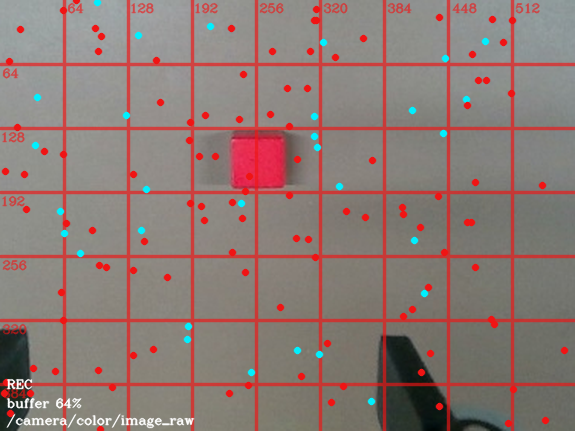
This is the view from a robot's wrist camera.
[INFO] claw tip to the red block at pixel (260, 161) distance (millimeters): 399
